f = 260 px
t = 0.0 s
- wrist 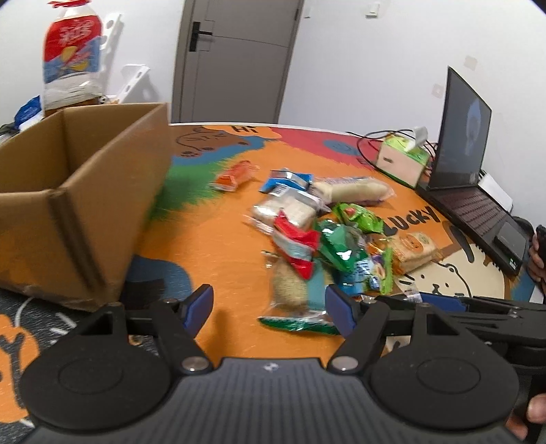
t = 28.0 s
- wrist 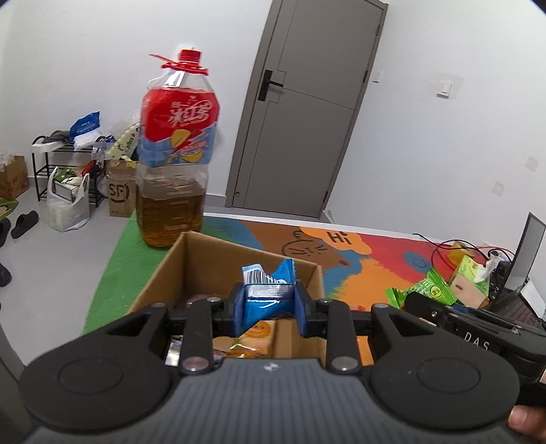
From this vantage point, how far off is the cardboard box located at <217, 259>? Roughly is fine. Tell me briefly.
Around 0.28 metres.
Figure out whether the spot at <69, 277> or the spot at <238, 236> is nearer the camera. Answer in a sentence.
The nearer one is the spot at <238, 236>.
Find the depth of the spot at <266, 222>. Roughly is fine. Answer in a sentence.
The spot at <266, 222> sits about 0.54 metres away.
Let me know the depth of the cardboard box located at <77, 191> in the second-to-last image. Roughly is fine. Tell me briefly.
Roughly 0.09 metres.
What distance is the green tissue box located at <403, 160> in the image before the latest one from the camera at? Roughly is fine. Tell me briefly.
Roughly 0.44 metres.
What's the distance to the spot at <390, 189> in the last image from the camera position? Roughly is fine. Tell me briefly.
1.46 metres.
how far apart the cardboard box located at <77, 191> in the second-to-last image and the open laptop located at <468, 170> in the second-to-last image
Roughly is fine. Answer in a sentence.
The distance is about 0.72 metres.
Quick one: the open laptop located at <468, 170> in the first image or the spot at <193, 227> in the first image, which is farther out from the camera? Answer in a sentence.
That would be the open laptop located at <468, 170> in the first image.
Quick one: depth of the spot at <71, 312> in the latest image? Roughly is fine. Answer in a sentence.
Its depth is about 0.87 metres.
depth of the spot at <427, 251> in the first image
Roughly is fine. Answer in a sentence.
I'd say 0.25 metres.
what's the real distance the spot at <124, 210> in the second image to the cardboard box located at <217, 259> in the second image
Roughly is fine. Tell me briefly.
About 1.58 metres apart.
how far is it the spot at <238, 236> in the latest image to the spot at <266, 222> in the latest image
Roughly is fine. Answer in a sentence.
I'd say 0.09 metres.
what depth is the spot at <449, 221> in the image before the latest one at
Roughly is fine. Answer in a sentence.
The spot at <449, 221> in the image before the latest one sits about 0.38 metres away.
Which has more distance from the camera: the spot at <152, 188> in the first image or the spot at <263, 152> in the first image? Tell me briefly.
the spot at <263, 152> in the first image
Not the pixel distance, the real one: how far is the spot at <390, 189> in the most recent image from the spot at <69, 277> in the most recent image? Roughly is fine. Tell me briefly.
~1.93 metres
